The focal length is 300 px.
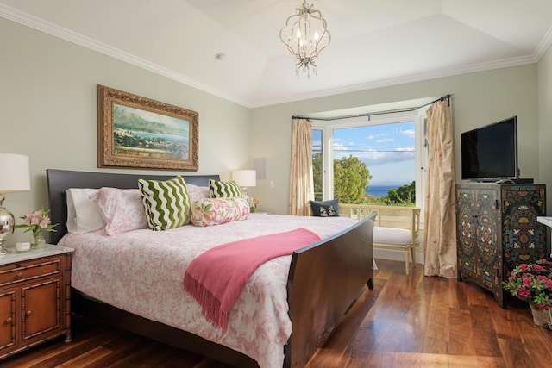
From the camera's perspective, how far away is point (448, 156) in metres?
3.70

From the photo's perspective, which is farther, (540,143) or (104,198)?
(540,143)

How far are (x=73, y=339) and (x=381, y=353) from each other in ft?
7.37

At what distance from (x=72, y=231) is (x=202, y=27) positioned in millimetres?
2471

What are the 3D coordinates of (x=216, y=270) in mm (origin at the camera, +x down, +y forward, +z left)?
(465, 1613, 318)

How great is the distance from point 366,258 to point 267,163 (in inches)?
103

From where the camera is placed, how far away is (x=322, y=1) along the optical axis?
2992mm

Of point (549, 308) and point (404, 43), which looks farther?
point (404, 43)

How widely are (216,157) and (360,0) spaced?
276 centimetres

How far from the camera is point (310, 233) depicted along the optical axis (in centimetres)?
240

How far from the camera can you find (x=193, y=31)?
335 centimetres

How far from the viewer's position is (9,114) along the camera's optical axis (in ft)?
7.97

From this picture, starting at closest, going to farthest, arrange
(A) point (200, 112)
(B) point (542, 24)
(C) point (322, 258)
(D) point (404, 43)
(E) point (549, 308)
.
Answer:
(C) point (322, 258) < (E) point (549, 308) < (B) point (542, 24) < (D) point (404, 43) < (A) point (200, 112)

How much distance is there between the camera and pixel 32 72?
2566 mm

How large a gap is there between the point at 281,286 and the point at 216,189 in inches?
90.5

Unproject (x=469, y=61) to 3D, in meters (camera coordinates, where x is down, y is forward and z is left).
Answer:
(-1.45, 3.55, -2.30)

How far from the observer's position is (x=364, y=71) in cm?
404

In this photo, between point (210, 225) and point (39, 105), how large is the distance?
1814 millimetres

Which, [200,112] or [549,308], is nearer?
[549,308]

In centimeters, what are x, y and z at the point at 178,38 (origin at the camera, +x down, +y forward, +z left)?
(-163, 335, 109)

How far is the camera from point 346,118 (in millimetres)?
4992

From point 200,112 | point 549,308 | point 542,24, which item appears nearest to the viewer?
point 549,308

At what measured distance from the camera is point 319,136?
5152 millimetres
